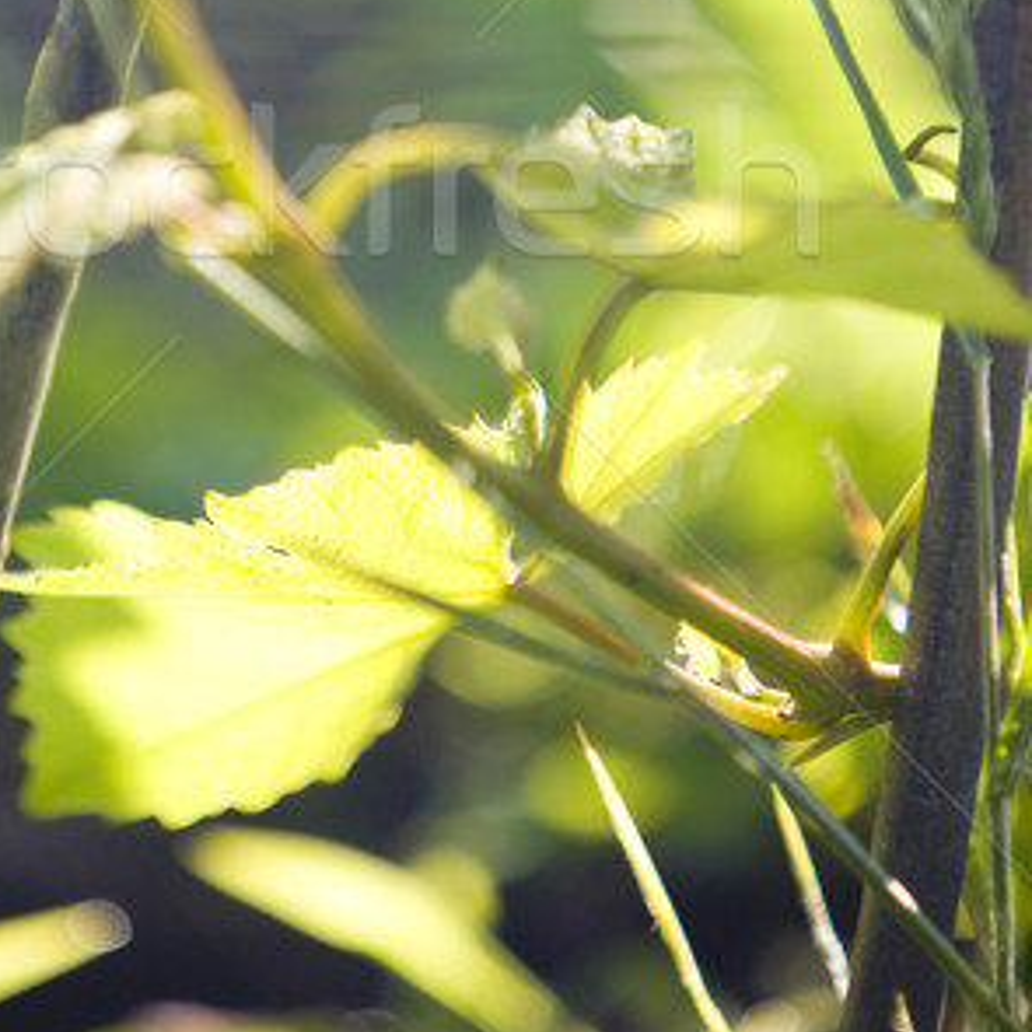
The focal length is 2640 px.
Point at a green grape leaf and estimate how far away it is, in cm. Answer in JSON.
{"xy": [239, 634], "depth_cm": 32.3}
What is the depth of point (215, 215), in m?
0.25
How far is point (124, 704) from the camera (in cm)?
33.1
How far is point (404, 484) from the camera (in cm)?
29.8
